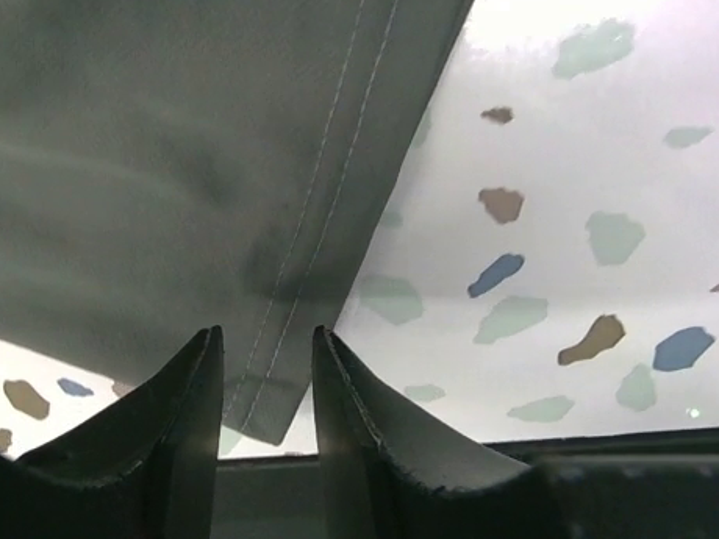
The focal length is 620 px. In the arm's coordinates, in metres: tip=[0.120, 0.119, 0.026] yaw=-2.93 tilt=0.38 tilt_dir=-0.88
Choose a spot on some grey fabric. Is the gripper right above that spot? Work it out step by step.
Grey fabric: pixel (100, 121)
Going straight down, the gripper lands at: (280, 298)
Offset right in the picture ~ -0.044 m
Offset up in the picture ~ 0.047 m
Picture right, in the arm's axes = (cos(yaw), sin(yaw)) = (cos(-2.93), sin(-2.93)) = (-0.978, -0.210)
Picture up, in the arm's axes = (-sin(yaw), cos(yaw)) = (0.210, -0.978)
Move = offset right * picture right + offset up * picture up = -0.044 * (-0.978, -0.210) + 0.047 * (0.210, -0.978) = (0.053, -0.037) m
New position = tip + move = (0.120, 0.119) + (0.053, -0.037) = (0.173, 0.082) m
Length of the move = sqrt(0.053**2 + (-0.037)**2) = 0.065 m
Lined up (within 0.02 m)? 0.065 >= 0.02, so no
